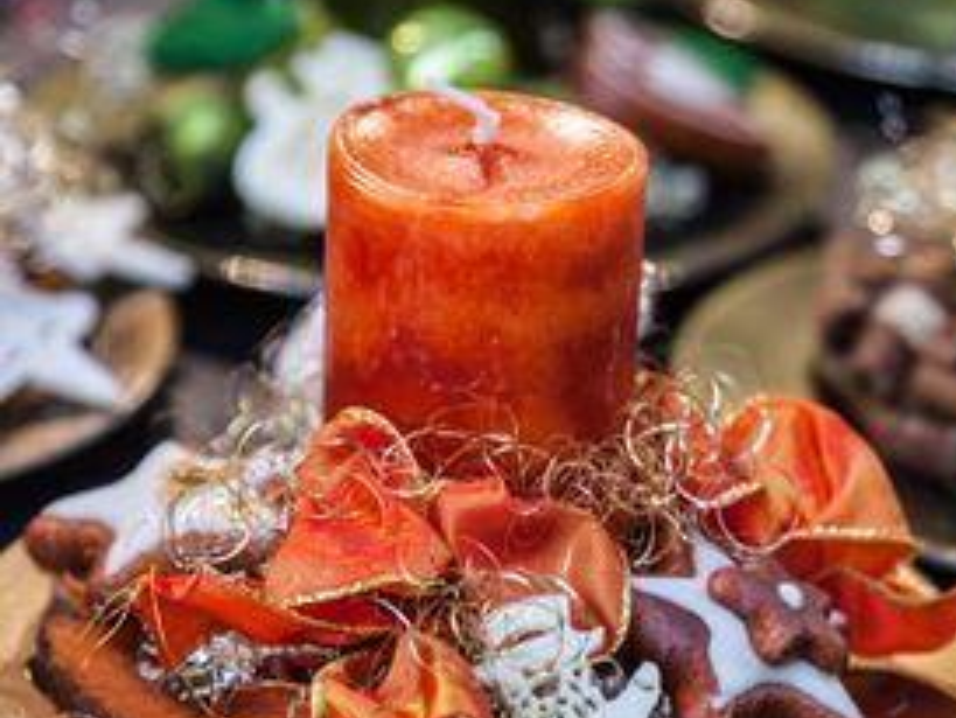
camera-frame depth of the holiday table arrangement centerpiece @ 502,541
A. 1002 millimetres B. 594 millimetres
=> A. 1002 millimetres
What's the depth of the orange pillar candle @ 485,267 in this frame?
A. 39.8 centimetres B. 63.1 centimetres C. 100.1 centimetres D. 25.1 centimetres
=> C. 100.1 centimetres
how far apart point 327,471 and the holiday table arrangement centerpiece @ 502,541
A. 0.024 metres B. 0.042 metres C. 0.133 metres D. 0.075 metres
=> B. 0.042 metres
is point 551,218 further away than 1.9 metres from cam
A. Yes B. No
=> B. No
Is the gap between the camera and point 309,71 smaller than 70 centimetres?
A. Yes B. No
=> B. No
